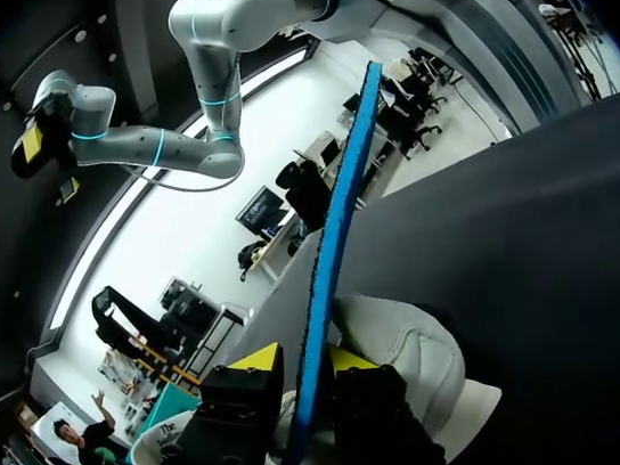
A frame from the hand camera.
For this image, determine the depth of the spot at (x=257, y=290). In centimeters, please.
297.1 centimeters
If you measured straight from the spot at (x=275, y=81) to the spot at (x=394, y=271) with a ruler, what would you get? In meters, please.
4.478 meters
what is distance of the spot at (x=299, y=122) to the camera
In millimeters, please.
3659 millimeters
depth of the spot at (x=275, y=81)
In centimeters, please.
371.9 centimeters
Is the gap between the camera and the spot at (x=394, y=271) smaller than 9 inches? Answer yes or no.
No
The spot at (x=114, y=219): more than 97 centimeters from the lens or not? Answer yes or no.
Yes
